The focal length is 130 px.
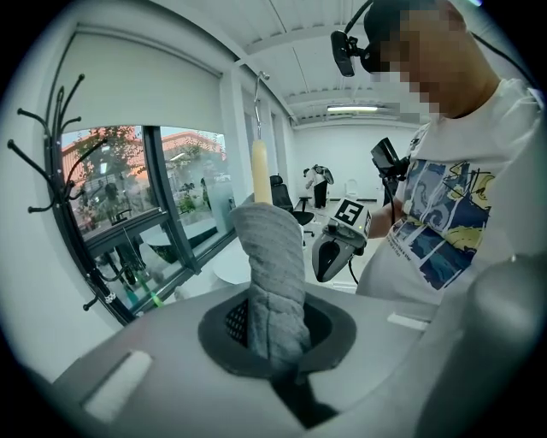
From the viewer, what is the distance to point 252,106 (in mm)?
1668

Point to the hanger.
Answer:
(261,172)

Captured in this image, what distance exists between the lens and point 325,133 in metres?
3.052

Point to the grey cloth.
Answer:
(272, 283)

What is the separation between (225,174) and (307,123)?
3.110 m

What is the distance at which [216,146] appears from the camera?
1302mm

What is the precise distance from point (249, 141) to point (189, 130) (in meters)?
1.074

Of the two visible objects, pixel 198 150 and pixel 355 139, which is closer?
pixel 198 150

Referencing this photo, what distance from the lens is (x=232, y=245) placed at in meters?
1.576

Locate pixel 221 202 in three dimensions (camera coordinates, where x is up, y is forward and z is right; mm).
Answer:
(199, 1564, -659)

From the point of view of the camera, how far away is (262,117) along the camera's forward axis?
6.317 feet

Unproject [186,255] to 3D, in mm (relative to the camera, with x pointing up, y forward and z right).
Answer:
(-339, 1017, -787)

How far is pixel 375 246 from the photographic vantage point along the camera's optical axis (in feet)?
5.627

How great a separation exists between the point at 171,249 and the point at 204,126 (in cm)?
125.1

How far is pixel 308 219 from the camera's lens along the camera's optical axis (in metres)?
1.949

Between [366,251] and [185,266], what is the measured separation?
2.336 meters

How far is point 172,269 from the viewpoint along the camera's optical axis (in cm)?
103.0

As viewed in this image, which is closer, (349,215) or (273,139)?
(349,215)

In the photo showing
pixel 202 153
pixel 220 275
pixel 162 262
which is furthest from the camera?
pixel 202 153
